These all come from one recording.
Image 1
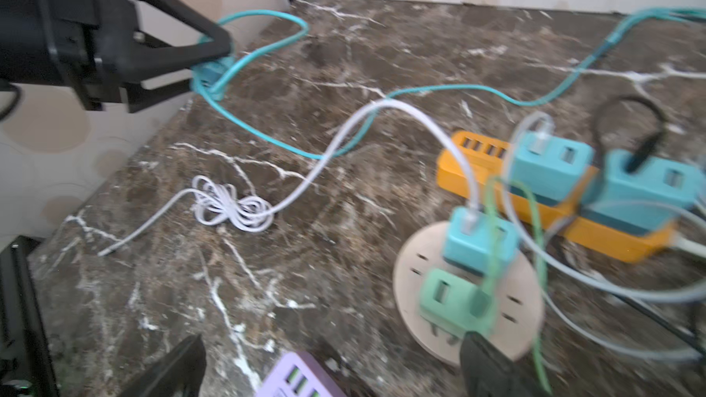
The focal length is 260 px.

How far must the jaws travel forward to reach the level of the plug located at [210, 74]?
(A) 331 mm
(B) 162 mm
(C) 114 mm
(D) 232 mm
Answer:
(B)
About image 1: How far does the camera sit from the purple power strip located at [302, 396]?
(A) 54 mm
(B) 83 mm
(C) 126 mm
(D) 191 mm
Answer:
(D)
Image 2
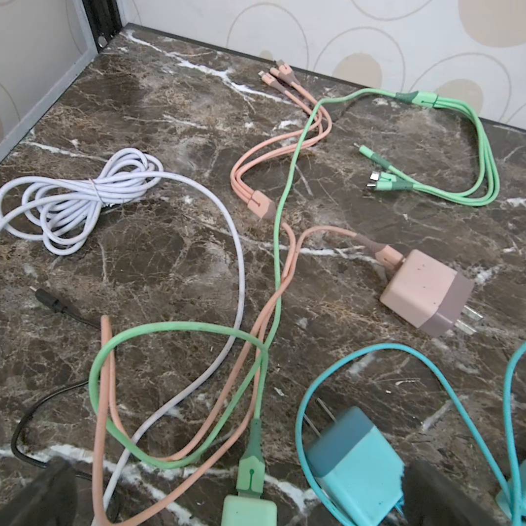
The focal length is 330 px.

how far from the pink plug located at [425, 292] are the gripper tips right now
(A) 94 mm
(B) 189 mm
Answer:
(B)
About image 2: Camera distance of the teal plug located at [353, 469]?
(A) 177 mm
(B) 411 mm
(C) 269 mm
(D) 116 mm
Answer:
(A)
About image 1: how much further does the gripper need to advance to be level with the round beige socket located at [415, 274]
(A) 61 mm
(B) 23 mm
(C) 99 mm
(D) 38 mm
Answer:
(C)
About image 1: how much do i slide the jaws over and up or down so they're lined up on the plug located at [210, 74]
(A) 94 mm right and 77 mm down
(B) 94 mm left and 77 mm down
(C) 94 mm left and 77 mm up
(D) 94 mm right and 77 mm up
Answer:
(C)
